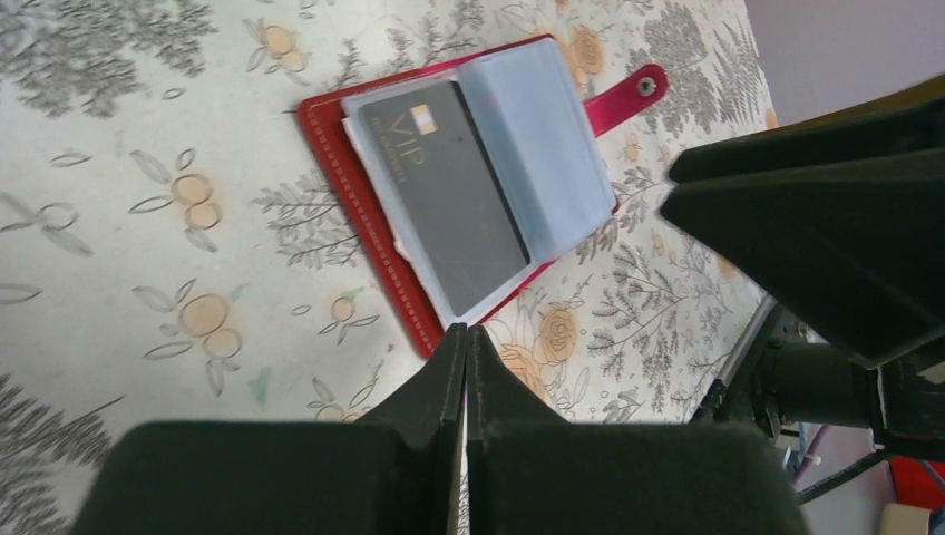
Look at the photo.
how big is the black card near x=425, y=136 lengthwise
8.5 centimeters.
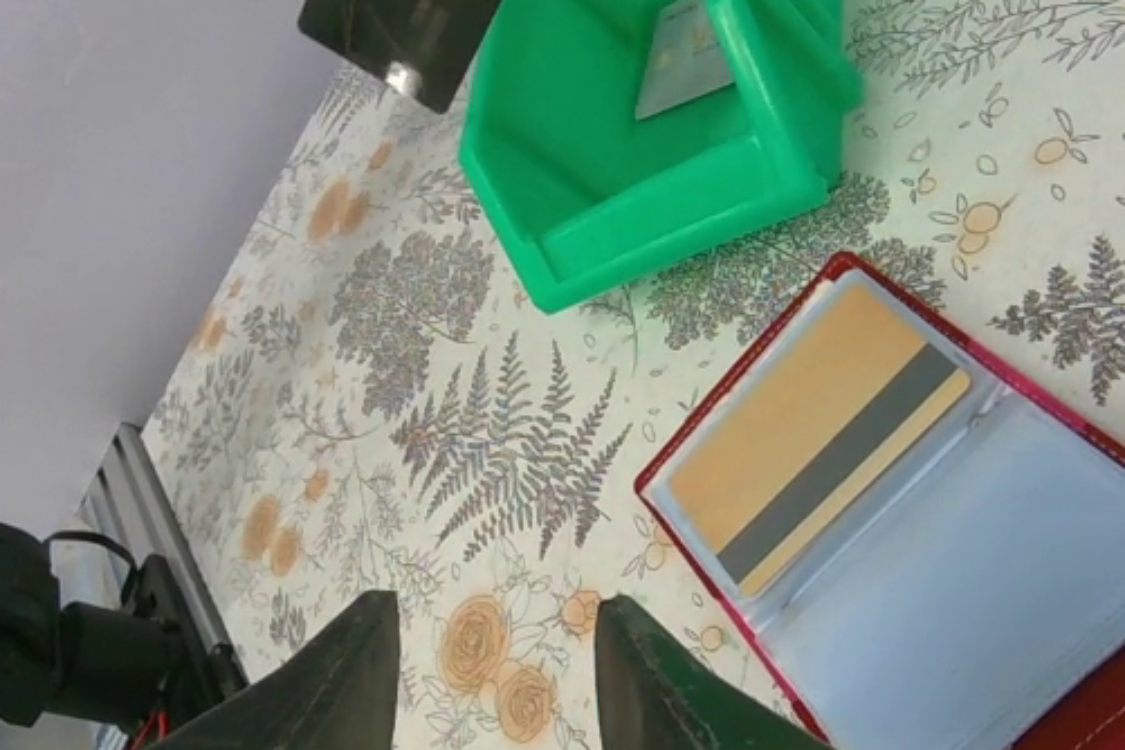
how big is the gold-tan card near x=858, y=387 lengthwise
8.6 centimeters.
